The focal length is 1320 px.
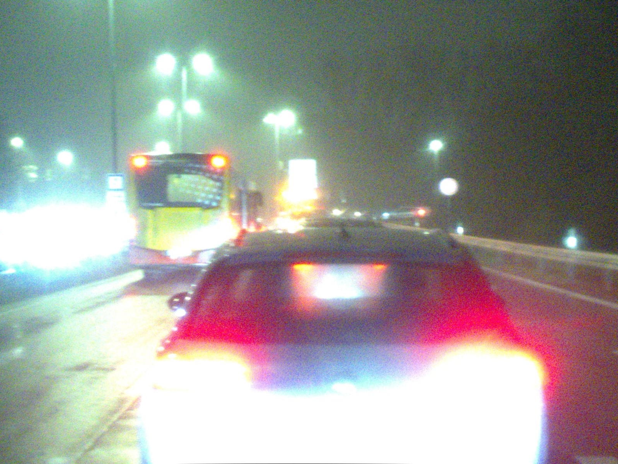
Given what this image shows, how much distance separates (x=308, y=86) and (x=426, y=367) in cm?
116

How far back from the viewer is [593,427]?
9.81 metres

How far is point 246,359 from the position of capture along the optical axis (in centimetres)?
514

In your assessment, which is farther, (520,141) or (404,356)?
(520,141)

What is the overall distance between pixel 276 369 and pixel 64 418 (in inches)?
216

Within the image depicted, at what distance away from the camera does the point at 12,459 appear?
839 cm

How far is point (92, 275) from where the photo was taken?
3390 cm

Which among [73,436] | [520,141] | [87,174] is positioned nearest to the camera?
[73,436]

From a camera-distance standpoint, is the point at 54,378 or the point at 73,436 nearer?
the point at 73,436

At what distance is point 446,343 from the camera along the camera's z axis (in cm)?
512

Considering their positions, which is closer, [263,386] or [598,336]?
[263,386]

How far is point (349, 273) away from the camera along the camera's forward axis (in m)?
5.36

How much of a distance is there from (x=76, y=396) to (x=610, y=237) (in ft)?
117

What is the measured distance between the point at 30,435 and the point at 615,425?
4.30 meters

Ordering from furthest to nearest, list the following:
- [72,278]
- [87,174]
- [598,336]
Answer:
[87,174], [72,278], [598,336]

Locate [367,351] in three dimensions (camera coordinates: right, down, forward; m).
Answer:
(0.23, 0.46, 5.14)

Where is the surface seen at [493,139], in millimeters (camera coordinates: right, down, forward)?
(10390, -5199, 74627)

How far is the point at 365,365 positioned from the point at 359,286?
33cm

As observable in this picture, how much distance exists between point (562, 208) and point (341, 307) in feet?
166

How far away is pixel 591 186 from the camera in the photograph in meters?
48.0

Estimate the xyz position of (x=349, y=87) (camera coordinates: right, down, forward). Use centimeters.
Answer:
(16, -56, 519)

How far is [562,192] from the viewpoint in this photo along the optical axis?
57616 mm

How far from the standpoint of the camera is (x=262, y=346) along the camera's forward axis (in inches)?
204
